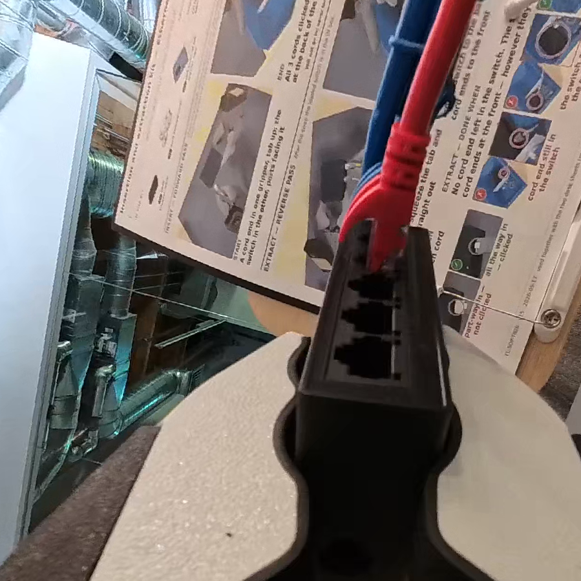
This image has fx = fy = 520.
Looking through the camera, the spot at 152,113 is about 21.2 inches away.
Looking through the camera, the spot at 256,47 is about 16.9 inches away.
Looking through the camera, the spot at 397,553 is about 3.5 inches away.
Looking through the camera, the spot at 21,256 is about 113.7 inches away.
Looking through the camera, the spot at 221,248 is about 17.1 inches away.
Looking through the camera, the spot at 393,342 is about 3.6 inches away.
